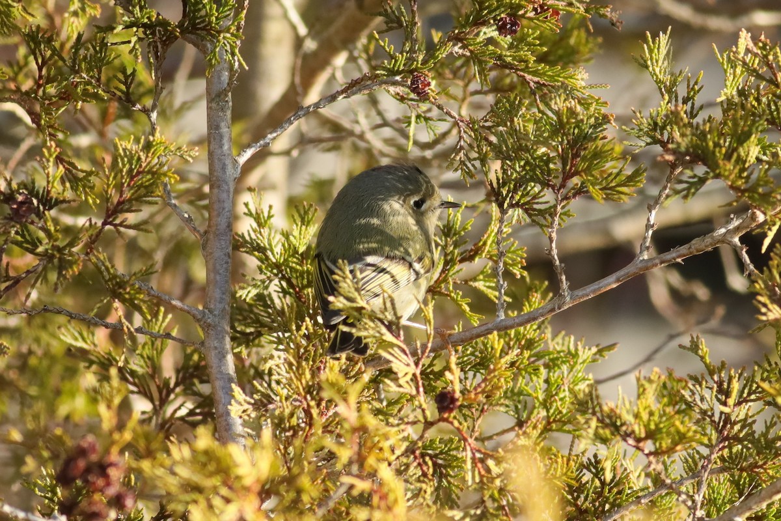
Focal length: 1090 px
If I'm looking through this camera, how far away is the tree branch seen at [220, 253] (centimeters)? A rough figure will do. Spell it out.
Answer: Thirty-seven centimetres.
